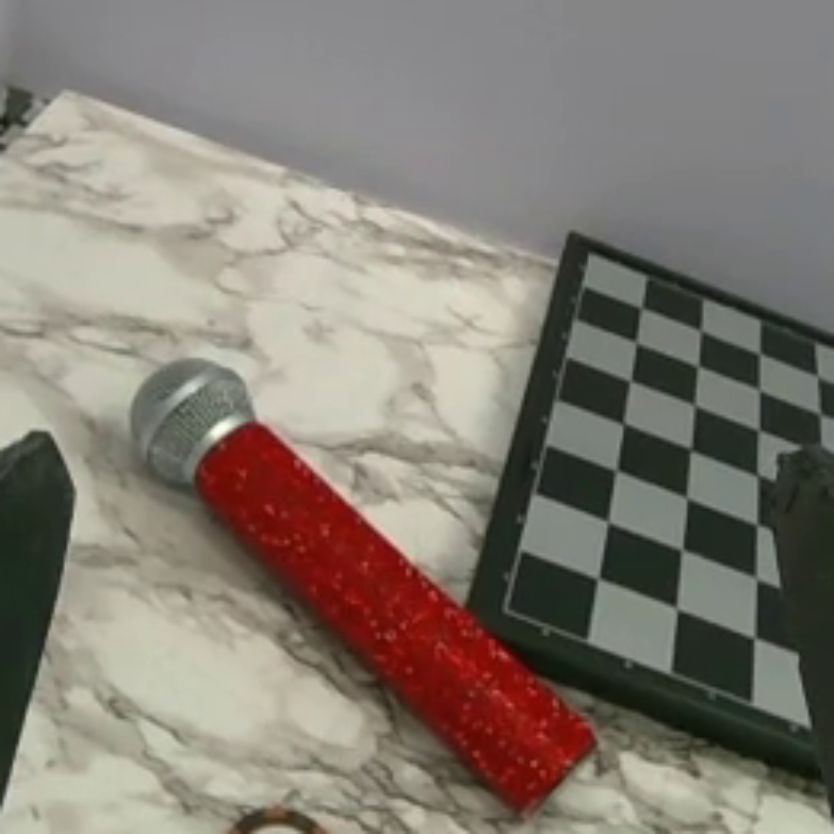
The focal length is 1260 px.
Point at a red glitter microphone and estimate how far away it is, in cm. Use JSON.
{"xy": [455, 675], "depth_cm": 45.1}
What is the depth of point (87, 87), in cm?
74.1
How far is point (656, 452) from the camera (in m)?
0.608
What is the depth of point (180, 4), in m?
0.705
